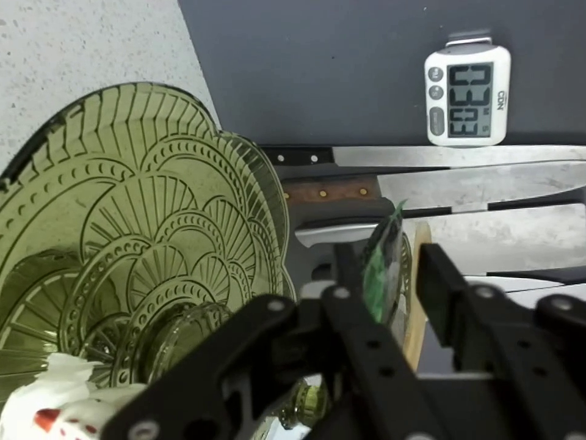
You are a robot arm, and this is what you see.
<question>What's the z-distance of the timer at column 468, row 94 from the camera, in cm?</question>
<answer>About 35.2 centimeters</answer>
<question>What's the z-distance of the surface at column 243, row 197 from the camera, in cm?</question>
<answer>About 32.9 centimeters</answer>
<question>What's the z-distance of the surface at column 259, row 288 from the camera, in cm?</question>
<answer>About 36.0 centimeters</answer>
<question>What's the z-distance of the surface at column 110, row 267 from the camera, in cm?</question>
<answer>About 22.0 centimeters</answer>
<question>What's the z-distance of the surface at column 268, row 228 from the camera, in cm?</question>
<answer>About 36.3 centimeters</answer>
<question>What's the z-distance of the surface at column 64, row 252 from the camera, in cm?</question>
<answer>About 19.6 centimeters</answer>
